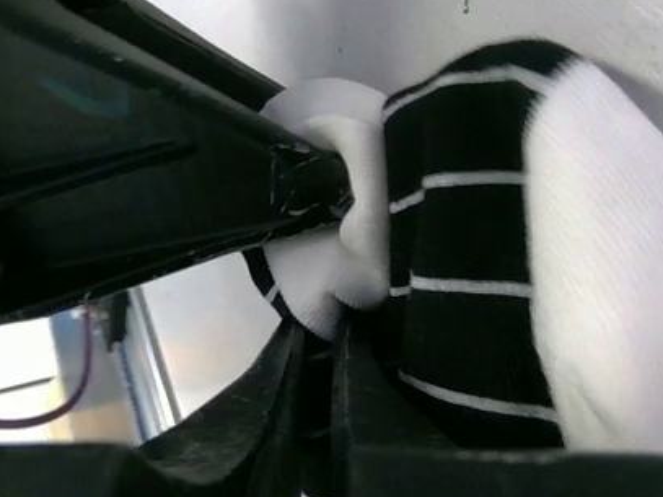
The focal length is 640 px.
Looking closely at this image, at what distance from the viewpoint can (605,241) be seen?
7.2 centimetres

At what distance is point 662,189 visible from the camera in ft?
0.233

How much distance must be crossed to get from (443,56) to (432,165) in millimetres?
30

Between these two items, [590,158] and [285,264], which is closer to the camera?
[590,158]

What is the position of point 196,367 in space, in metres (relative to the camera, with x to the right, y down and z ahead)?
(-0.064, 0.057, 0.307)

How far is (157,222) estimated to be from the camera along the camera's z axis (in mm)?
130

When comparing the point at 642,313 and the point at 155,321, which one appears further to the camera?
the point at 155,321

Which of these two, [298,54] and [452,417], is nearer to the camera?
[452,417]

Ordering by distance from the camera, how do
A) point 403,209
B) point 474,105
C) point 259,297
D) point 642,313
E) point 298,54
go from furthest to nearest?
point 259,297 → point 298,54 → point 403,209 → point 474,105 → point 642,313

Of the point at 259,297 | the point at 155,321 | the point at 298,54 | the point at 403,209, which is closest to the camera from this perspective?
the point at 403,209

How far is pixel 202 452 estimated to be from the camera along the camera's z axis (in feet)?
0.238

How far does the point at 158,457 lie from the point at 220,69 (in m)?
0.096

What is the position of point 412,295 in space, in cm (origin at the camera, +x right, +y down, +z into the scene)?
(1.4, 0.8, 11.1)

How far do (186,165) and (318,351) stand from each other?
44 millimetres

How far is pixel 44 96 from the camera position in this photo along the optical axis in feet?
0.388

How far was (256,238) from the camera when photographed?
13.2 cm

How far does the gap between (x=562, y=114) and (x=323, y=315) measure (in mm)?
73

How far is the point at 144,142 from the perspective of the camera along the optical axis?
123 mm

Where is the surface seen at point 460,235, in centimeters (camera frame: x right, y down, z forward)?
(2.1, -0.2, 10.2)

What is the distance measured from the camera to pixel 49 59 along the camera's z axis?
0.377 feet

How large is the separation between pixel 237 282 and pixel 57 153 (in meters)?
0.124

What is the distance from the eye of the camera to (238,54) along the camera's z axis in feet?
0.709

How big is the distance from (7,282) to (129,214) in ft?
0.096
